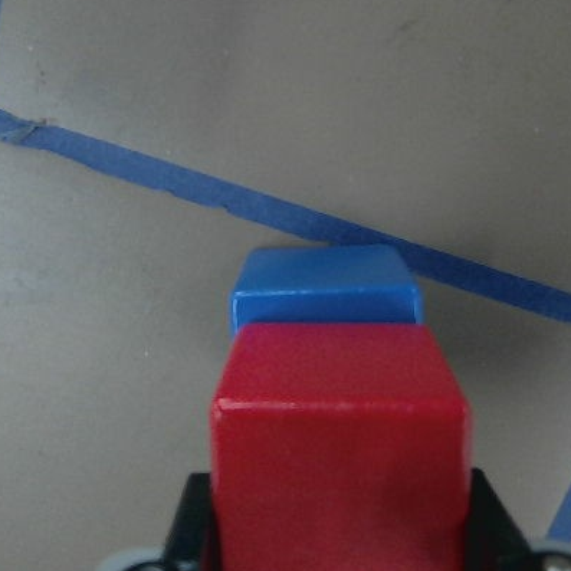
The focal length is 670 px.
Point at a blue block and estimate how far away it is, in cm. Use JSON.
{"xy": [324, 289], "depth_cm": 17.1}
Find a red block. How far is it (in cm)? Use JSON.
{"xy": [340, 482], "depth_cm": 13.0}
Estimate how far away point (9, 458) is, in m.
0.24
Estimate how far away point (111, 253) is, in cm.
22.2
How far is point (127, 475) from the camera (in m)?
0.24
